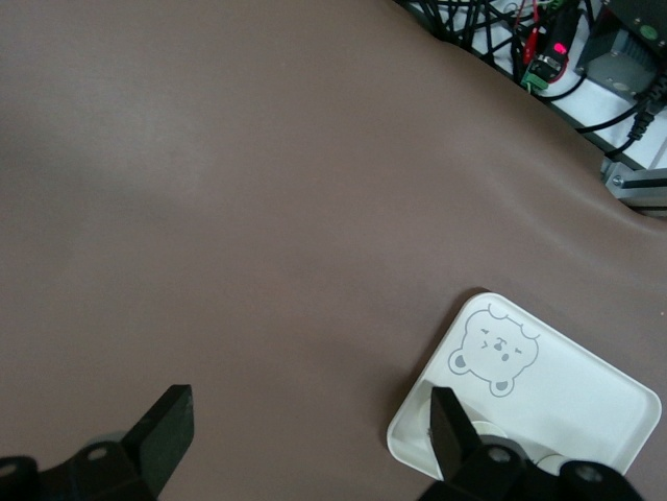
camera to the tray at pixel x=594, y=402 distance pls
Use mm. It's roughly 496mm from the lens.
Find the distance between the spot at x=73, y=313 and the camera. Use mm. Close to 401mm.
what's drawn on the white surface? it has a simple grey outline of a bear's face with its eyes closed.
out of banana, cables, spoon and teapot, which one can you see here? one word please cables
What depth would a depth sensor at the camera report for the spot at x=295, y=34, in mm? The depth is 401mm.
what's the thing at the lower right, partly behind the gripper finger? it's a white rectangular tray with rounded corners.
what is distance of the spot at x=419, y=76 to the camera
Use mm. 424mm from the camera.
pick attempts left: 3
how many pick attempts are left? 3 pick attempts
